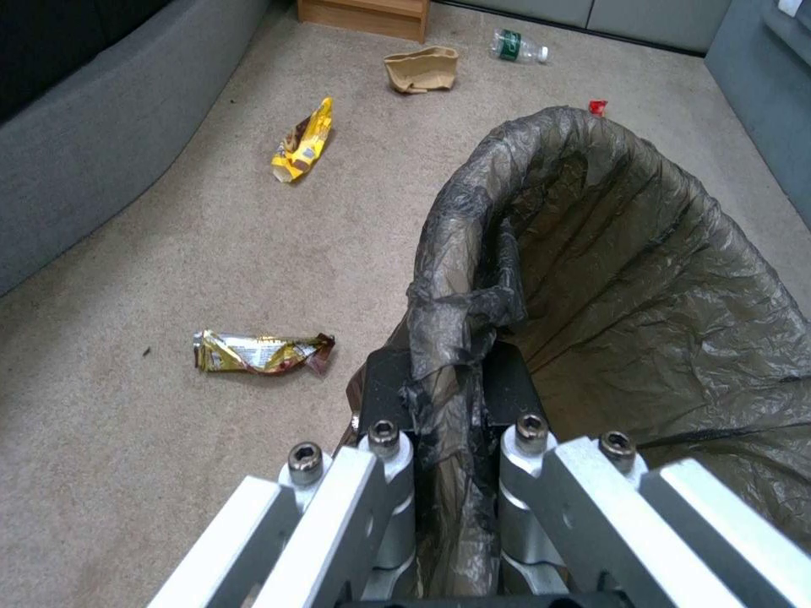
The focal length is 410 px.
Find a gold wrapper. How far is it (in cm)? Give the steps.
Location: (262, 352)
Edge pixels: (193, 350), (329, 355)
Apparent size = sqrt((329 - 193)^2 + (355 - 350)^2) = 136 px
Real size: about 18.0 cm
Distance = focal length * real size / apparent size = 410 * 18.0 / 136 = 54.3 cm
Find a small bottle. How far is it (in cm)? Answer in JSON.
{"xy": [518, 46], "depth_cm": 118.7}
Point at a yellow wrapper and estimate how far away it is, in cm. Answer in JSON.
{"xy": [304, 144], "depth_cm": 83.5}
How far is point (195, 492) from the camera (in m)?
0.476
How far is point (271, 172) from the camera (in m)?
0.811
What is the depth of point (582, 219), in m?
0.183
